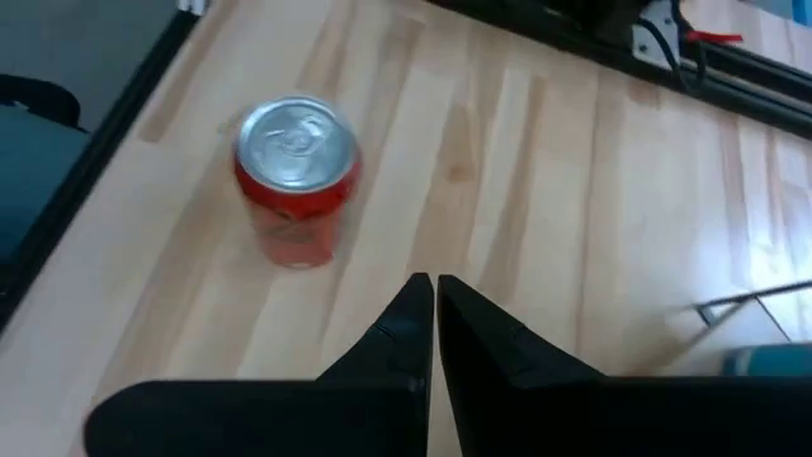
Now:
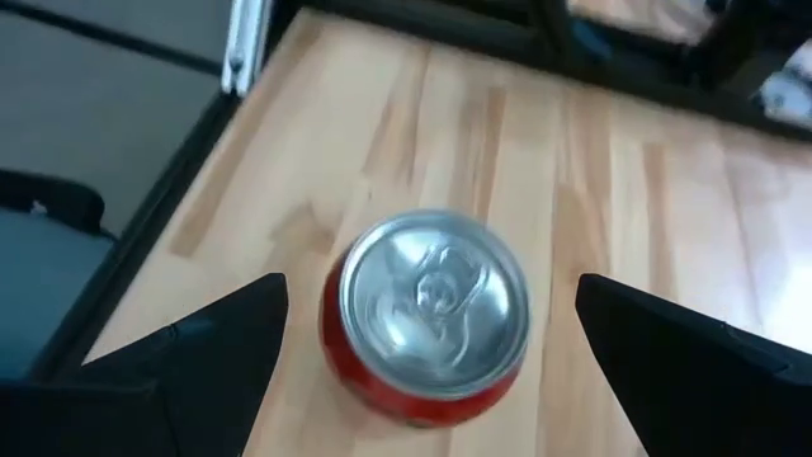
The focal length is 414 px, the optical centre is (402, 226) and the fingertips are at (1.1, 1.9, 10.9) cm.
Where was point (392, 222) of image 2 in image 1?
[280, 105]
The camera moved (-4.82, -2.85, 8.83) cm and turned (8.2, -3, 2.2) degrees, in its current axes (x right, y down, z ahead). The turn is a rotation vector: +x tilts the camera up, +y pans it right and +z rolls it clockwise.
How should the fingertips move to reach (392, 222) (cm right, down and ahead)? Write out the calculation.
In image 1: (280, 105)
Lens distortion: small
Without the rotation = (280, 105) rotated by (-8.2, 3, -2.2) degrees = (303, 172)
Parallax in x = 303 - 392 = -89 px
Pixels from centre = 303 - 402 = -99 px
Depth = (focal length × move right - pixels from centre × move ahead) / parallax = (414 × (-4.82) - (-99) × 8.83) / (-89) = (-1995.48 - (-874.17)) / (-89) = -1121.31 / (-89) = 12.6 cm
Right of the camera = (x - centre x) × depth / focal length = (392 - 402) × 12.6 / 414 = -0.3 cm
Down from the camera = (y - centre y) × depth / focal length = (222 - 226) × 12.6 / 414 = -0.1 cm
From the fingertips = (right, down, depth) - fingertips = (-0.3, -0.1, 12.6) - (1.1, 1.9, 10.9) = (-1.4, -2.0, 1.7) cm
Is that point where the fingertips would close? no
